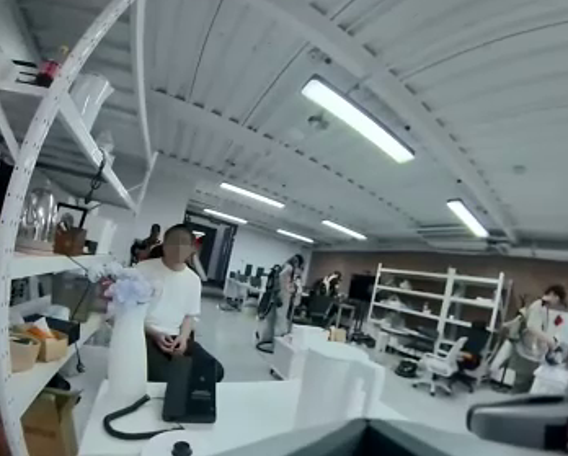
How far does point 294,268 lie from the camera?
373.7cm

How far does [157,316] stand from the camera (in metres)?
1.550

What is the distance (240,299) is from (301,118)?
12.577 feet

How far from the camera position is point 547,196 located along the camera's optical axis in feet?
6.464

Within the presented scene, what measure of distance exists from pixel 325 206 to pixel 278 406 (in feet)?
15.980

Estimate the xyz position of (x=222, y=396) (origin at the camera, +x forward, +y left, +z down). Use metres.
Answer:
(0.595, 0.197, 0.446)

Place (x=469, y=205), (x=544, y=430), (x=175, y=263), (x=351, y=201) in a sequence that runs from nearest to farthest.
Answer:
(x=544, y=430)
(x=175, y=263)
(x=469, y=205)
(x=351, y=201)

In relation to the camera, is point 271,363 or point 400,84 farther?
point 271,363

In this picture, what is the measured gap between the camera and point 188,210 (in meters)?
5.630

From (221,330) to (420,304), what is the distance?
3.730 meters

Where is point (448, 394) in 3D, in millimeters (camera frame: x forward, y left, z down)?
(2178, -2037, 2089)

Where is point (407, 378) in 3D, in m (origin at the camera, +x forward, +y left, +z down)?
(2.729, -1.682, 2.101)

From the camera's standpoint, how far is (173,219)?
5.463 meters

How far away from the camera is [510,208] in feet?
8.491

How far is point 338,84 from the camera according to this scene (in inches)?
85.53

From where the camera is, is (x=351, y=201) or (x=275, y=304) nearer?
(x=275, y=304)

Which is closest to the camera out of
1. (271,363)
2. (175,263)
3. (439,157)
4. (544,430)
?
(544,430)

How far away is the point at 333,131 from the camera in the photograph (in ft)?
9.540

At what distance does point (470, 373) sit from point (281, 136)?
14.238 feet

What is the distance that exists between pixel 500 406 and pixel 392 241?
5.407m

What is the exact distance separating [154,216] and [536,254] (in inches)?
282.37

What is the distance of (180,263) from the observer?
1710mm

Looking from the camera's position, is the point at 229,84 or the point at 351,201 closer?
the point at 229,84
